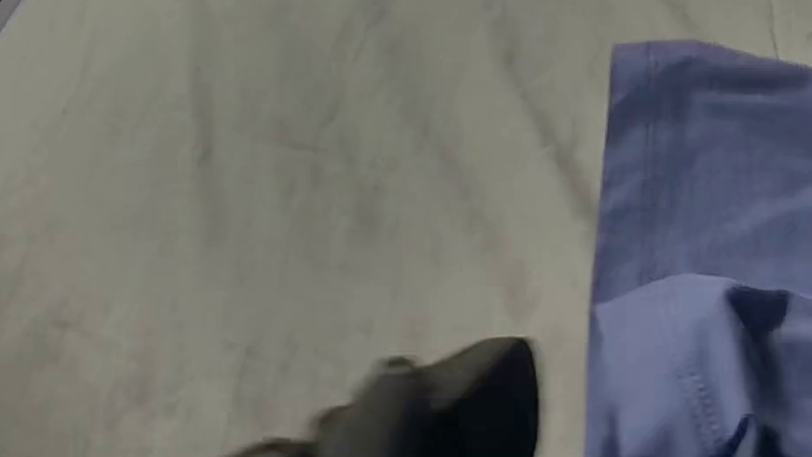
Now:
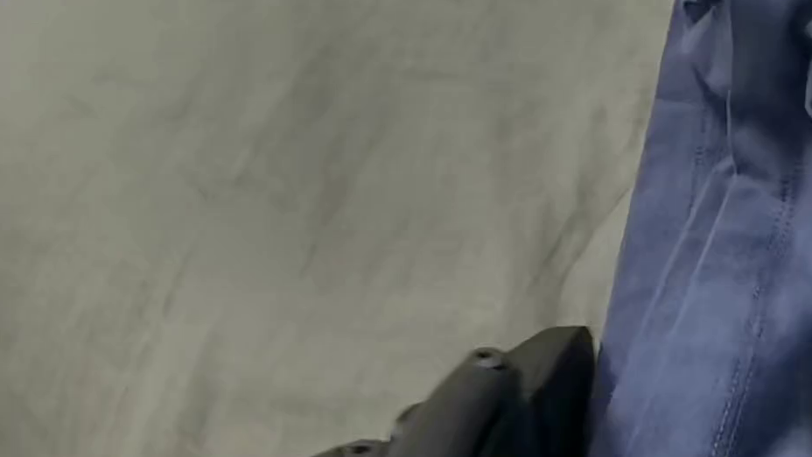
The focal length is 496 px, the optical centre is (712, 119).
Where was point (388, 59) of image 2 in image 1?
[310, 356]
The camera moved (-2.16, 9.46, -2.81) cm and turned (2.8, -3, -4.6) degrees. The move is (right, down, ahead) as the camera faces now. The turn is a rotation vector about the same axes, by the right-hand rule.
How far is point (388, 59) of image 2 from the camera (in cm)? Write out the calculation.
Same point in image 1: (310, 356)
Lens distortion: too large to triangulate
Depth ≈ 14.8 cm
